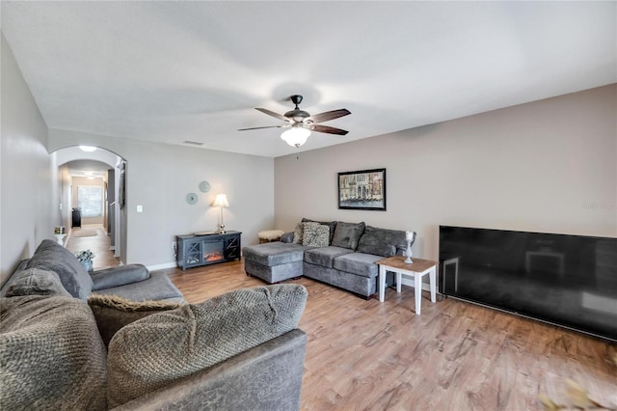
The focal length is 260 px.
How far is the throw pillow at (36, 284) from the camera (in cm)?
131.8
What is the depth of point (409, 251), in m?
3.377
